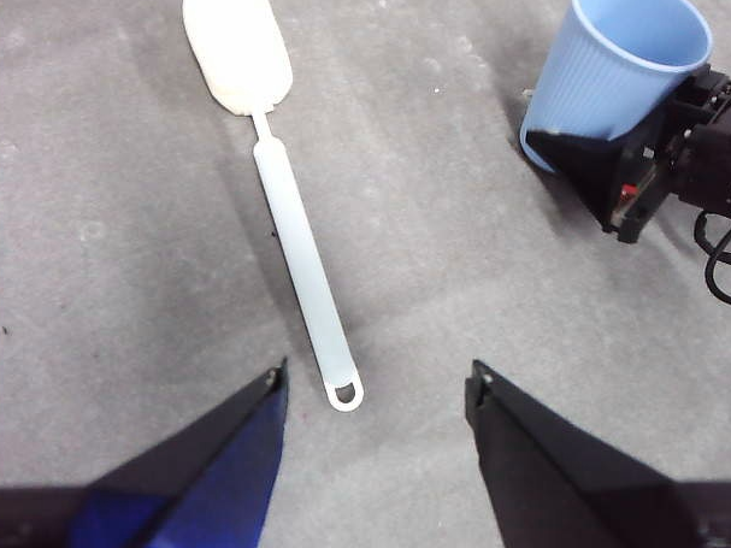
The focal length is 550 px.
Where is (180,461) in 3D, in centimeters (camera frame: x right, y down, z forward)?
(-2.9, 2.9, 8.6)

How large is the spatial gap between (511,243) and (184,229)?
205 millimetres

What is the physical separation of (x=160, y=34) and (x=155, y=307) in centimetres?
19.8

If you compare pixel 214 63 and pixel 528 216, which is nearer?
pixel 214 63

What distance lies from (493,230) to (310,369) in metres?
0.152

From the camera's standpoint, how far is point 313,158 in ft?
1.177

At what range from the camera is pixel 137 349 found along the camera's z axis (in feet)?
0.953

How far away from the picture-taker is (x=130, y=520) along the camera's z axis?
0.213ft

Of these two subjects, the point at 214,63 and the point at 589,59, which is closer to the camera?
the point at 589,59

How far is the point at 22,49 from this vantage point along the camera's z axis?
351mm

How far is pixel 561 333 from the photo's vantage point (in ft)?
1.114

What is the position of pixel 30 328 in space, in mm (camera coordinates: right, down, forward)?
(-171, 28, 286)

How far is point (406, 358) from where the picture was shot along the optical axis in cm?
31.5

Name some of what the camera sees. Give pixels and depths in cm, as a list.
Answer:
- cup brush (299, 237): 31.2 cm

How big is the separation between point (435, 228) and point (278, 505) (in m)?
0.187

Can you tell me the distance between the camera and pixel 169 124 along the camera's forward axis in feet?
1.147

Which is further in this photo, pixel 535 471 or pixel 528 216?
pixel 528 216

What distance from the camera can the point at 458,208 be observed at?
0.363 meters
